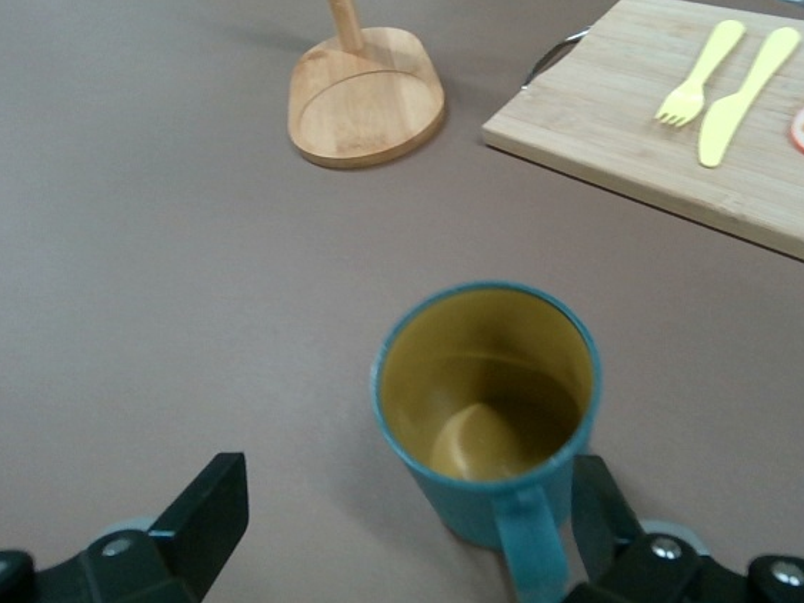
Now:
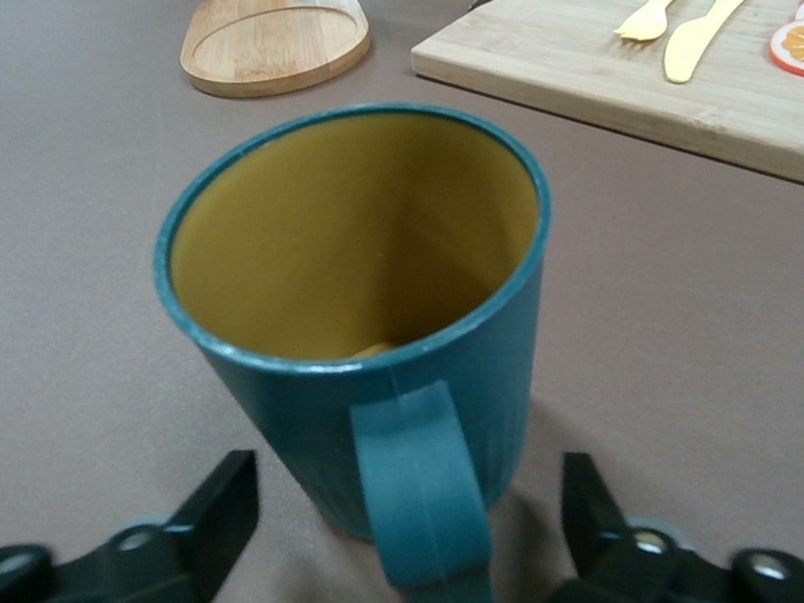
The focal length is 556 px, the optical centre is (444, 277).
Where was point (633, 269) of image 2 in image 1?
[664, 342]
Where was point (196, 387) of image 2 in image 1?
[349, 432]
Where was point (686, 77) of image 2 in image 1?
[716, 162]
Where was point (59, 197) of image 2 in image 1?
[217, 267]
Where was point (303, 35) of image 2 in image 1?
[388, 103]
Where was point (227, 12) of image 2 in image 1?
[319, 76]
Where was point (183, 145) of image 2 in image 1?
[303, 216]
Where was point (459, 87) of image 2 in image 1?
[523, 159]
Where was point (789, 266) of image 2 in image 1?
[786, 342]
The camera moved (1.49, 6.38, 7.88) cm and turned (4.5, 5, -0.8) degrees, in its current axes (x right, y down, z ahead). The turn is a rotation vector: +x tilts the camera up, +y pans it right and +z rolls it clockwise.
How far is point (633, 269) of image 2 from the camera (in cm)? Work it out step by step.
Same point in image 1: (664, 342)
Lens distortion: small
Without the rotation = (664, 342) rotated by (-4.5, -5, 0.8) degrees = (611, 387)
Shift in y = 387 − 269 = 118 px
Pixels from centre = 387 − 277 = 110 px
Depth = (focal length × move down − pixels from centre × move ahead) / shift = (556 × 6.38 − 110 × 7.88) / 118 = (3547.28 − 866.8) / 118 = 2680.48 / 118 = 22.7 cm
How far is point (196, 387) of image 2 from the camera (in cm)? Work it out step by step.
Same point in image 1: (349, 432)
Lens distortion: small
Without the rotation = (349, 432) rotated by (-4.5, -5, 0.8) degrees = (292, 482)
Shift in x = 292 − 196 = 96 px
Pixels from centre = 292 − 444 = -152 px
Depth = (focal length × move right − pixels from centre × move ahead) / shift = (556 × 1.49 − (-152) × 7.88) / 96 = (828.44 − (-1197.76)) / 96 = 2026.2 / 96 = 21.1 cm
